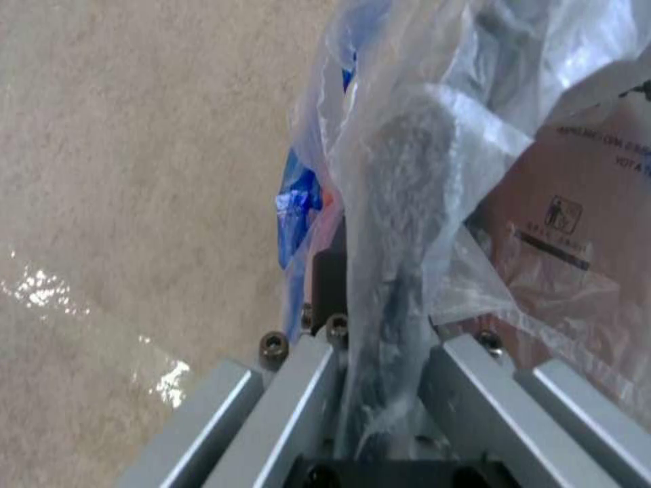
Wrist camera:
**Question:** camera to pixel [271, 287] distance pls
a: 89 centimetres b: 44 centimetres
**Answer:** b

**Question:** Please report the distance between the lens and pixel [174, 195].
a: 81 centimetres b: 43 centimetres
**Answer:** b

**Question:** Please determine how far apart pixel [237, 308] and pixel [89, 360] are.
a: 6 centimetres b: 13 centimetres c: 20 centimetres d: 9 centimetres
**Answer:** c

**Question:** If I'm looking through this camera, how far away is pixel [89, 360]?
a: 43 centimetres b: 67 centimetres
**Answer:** a

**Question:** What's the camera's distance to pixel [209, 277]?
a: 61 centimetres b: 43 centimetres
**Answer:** b

